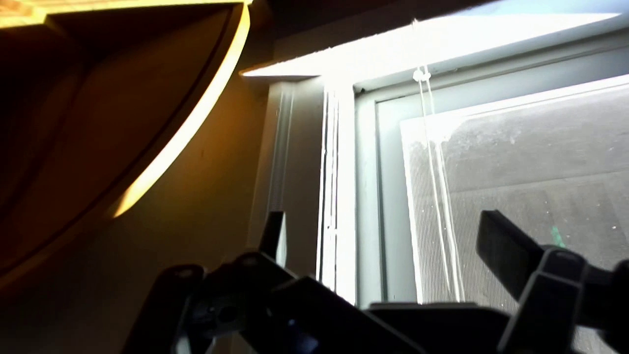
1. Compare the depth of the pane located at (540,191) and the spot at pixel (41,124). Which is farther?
spot at pixel (41,124)
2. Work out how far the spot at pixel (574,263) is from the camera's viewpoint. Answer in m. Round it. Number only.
0.11
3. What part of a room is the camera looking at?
A corner beside a window
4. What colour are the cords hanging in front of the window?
White
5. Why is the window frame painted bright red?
It isn't red; it's white or pale grey.
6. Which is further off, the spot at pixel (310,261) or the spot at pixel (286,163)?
spot at pixel (286,163)
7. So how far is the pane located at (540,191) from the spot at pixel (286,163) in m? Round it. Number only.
0.27
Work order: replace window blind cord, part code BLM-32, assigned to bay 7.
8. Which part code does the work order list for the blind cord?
BLM-32
